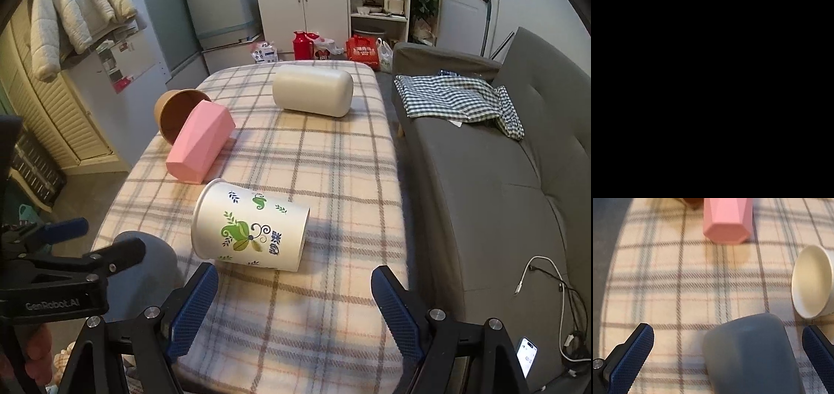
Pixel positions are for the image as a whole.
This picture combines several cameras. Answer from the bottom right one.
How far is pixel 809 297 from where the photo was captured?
0.171 m

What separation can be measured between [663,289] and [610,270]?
0.083 metres

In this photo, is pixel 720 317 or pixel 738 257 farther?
pixel 738 257

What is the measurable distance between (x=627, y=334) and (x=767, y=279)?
0.167 m

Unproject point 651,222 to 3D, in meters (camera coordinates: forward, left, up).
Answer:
(0.227, 0.088, 0.099)

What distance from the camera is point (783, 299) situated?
18.8 cm

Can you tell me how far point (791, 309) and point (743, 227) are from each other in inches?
3.97

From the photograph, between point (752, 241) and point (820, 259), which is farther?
point (752, 241)

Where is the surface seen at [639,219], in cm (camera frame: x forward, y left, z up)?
(23.0, 10.9, 10.6)

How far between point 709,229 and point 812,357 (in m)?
0.152

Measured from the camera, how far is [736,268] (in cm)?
20.2

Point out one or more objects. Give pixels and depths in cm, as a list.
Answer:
- plaid-covered table (675, 284): 19.7 cm
- pink faceted cup (728, 201): 16.8 cm
- grey cup (755, 379): 10.4 cm

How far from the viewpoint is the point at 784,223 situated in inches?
8.63

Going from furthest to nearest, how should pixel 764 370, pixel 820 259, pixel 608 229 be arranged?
pixel 608 229 → pixel 820 259 → pixel 764 370

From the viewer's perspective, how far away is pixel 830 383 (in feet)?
0.225

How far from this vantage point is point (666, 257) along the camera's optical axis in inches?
8.24

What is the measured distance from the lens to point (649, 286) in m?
0.198

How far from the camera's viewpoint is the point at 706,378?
16.7cm
